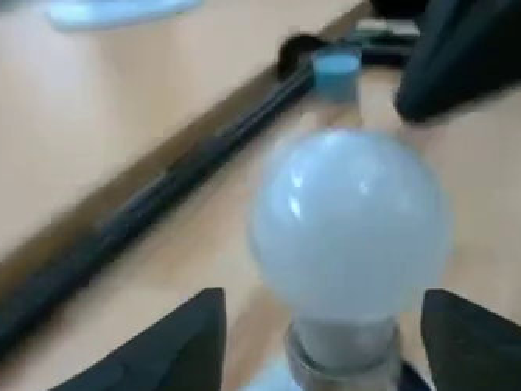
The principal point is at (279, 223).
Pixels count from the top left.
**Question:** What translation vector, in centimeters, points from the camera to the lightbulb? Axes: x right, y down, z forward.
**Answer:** (1.7, -0.2, 12.5)

